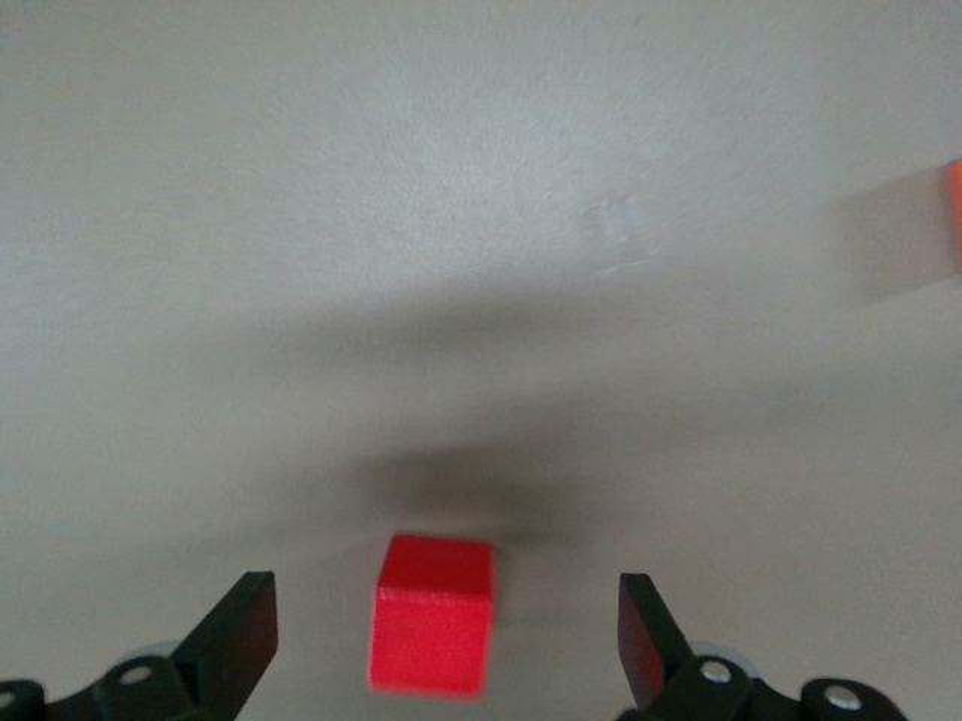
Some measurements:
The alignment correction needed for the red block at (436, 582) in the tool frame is 1.1cm left and 4.0cm down.
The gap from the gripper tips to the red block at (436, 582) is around 9.6cm.
